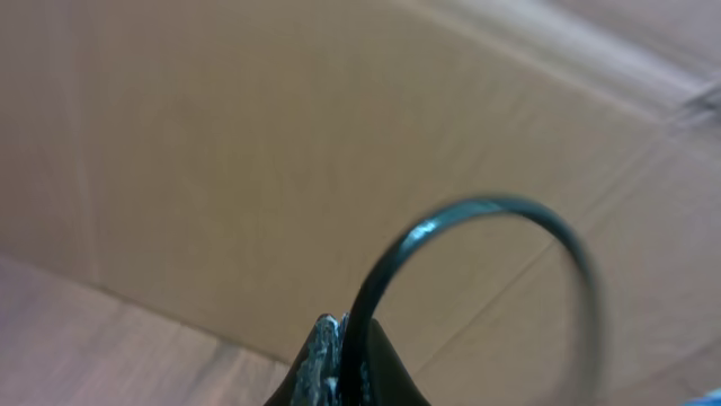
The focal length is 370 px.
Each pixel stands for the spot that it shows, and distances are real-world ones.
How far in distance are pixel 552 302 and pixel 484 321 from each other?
0.060 meters

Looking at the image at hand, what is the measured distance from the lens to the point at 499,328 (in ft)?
1.071

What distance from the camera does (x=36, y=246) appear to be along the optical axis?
400mm

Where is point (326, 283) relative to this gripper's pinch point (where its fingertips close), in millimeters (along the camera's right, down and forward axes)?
(-29, 42, 245)

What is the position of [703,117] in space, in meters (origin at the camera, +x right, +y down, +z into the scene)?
(0.179, -0.043, 0.187)

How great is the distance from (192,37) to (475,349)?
348 millimetres

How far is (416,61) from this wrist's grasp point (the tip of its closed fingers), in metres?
0.149

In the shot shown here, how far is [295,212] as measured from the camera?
0.938 ft

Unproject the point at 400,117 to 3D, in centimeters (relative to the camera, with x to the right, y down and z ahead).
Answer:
(2.5, -4.8, 21.3)

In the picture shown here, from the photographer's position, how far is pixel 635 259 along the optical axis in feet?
0.816

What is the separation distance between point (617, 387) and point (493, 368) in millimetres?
110

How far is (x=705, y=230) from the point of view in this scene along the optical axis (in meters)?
0.225

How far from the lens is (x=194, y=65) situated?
0.738 ft

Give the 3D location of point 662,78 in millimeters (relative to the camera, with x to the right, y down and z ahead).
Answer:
(152, -61, 180)

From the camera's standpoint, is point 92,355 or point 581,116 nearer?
point 581,116

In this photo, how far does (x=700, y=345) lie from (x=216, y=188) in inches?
15.65

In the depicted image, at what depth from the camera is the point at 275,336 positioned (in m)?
0.425

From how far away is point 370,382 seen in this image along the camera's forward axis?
6.2 centimetres

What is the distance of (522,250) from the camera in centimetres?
26.8

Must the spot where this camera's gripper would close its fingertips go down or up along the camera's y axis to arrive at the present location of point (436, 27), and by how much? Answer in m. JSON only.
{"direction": "up", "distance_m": 0.121}

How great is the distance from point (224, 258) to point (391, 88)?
23.8cm

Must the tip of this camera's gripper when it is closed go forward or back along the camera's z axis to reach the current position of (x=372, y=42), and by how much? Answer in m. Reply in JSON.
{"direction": "forward", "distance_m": 0.095}

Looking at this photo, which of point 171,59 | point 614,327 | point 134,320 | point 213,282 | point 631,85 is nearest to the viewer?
point 631,85

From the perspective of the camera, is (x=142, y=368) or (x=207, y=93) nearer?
(x=207, y=93)

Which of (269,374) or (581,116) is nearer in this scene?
(581,116)

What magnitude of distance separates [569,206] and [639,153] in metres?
0.048

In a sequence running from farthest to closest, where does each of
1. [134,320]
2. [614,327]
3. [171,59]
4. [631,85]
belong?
[134,320] > [614,327] > [171,59] > [631,85]
